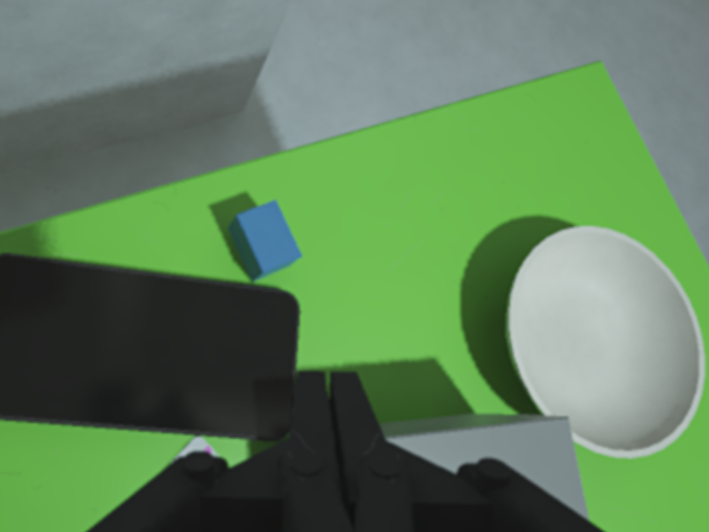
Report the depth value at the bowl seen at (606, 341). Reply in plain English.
About 0.350m.
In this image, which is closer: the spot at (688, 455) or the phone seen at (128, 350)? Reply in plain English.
The phone seen at (128, 350) is nearer.
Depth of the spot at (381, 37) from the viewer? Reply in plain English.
1.180m.
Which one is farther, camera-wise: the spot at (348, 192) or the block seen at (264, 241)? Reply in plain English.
The spot at (348, 192) is further away.
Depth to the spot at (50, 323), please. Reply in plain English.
About 0.240m from the camera.
